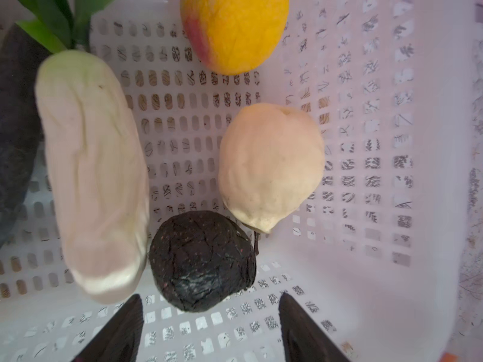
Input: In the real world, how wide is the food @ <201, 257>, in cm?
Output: That'd be about 6.2 centimetres.
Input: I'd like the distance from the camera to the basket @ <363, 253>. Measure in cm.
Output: I'd say 12.7 centimetres.
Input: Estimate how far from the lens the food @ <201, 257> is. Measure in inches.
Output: Its depth is about 4.6 inches.
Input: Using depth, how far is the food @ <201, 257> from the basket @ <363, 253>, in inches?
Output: About 4.0 inches, straight-line.
